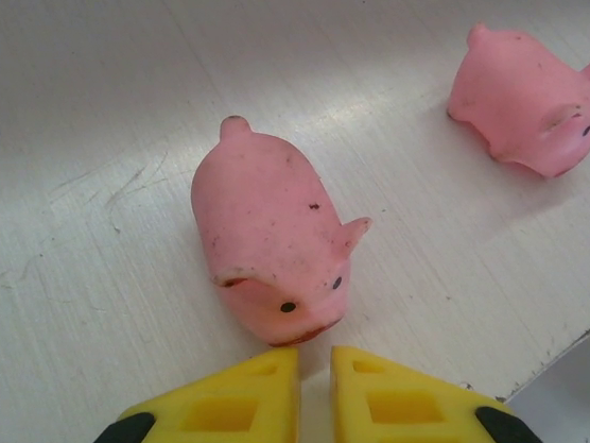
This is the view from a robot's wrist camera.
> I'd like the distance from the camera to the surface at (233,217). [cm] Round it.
8 centimetres from the camera.
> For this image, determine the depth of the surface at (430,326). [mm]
Somewhere near 106 millimetres.
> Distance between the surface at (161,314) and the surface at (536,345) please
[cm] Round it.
About 10 centimetres.
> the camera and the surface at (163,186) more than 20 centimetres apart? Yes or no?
no
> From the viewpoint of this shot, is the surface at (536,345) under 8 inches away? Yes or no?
yes
